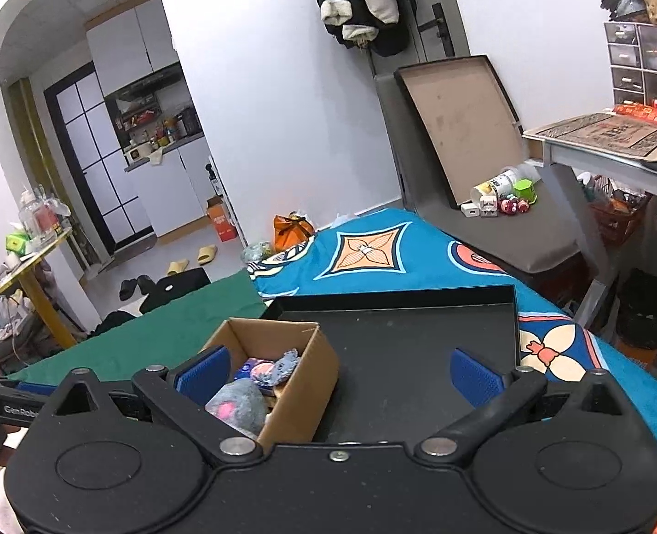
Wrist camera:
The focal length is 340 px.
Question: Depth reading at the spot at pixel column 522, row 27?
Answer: 0.667 m

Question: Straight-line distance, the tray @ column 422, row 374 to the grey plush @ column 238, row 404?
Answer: 0.230 m

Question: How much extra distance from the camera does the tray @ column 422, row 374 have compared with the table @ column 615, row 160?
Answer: 0.148 m

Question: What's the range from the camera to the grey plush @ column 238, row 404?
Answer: 0.360 m

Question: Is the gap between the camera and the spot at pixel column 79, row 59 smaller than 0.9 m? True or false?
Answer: false

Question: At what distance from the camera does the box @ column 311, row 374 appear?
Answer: 0.376 m

